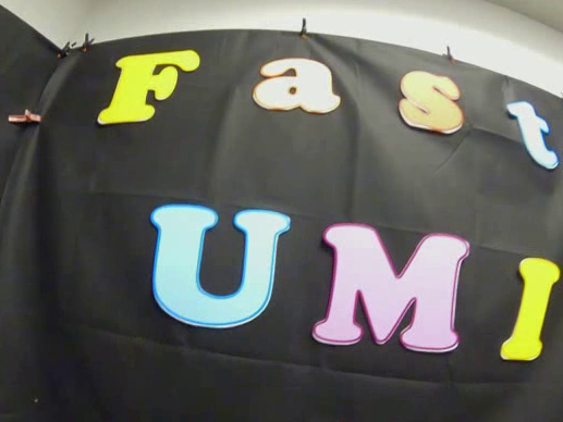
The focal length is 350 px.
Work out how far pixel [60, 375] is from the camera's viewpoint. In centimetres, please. 71.7
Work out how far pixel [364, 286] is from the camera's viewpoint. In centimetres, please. 77.4
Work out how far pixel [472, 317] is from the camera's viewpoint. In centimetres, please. 74.2
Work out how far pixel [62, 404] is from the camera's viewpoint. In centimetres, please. 69.0
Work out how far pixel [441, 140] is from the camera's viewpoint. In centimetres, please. 88.0
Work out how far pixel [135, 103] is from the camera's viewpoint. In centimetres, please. 93.8
